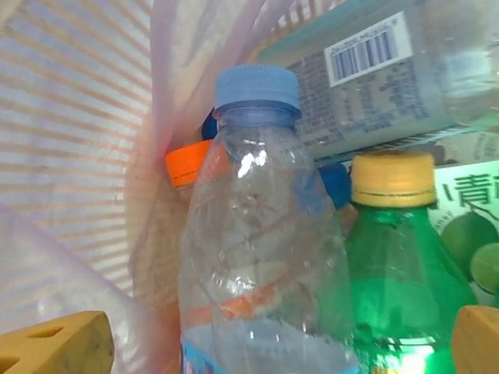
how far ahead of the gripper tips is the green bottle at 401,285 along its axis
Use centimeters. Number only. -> 4.8
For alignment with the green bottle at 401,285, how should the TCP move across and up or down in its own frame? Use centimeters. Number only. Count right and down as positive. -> [+4.3, +2.8]
